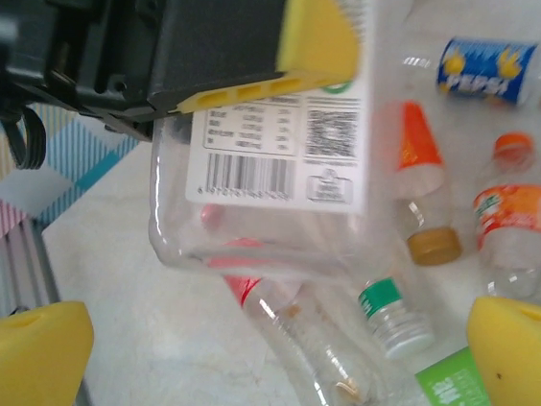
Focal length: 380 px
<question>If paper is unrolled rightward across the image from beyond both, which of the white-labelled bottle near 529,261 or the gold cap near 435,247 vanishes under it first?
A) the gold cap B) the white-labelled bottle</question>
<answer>A)</answer>
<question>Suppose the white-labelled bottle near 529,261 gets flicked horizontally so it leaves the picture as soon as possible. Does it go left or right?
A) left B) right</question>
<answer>B)</answer>
